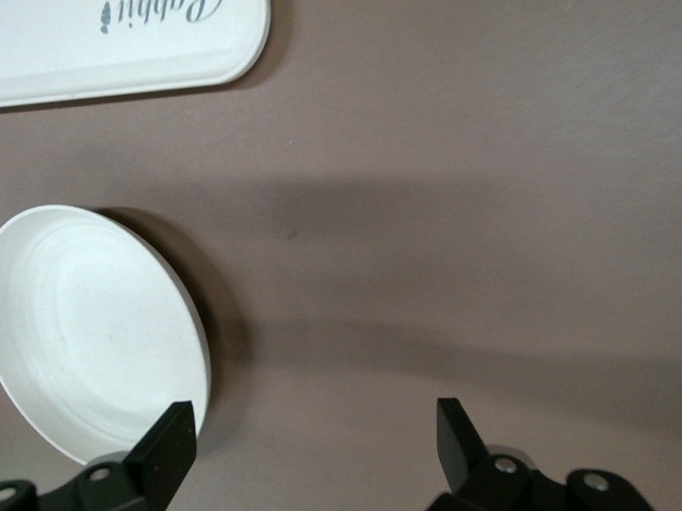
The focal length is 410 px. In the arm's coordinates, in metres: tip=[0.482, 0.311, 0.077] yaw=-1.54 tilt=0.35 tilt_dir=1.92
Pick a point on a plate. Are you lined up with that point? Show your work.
Plate: pixel (102, 340)
Spot straight below the gripper: (368, 332)
Gap right in the image ≈ -0.204 m
Gap up in the image ≈ -0.032 m
Image right, in the arm's axes = (cos(yaw), sin(yaw)) = (cos(-1.54), sin(-1.54)) = (0.031, -1.000)
Image up, in the arm's axes = (-sin(yaw), cos(yaw)) = (1.000, 0.031)
Move = gap right · image right + gap up · image up = -0.204 · (0.031, -1.000) + (-0.032) · (1.000, 0.031) = (-0.038, 0.203) m
Goal = tip + move = (0.482, 0.311) + (-0.038, 0.203) = (0.444, 0.514) m
Distance to move = √((-0.038)² + 0.203²) = 0.207 m
Lined up (within 0.02 m)? 0.207 ≥ 0.02, so no
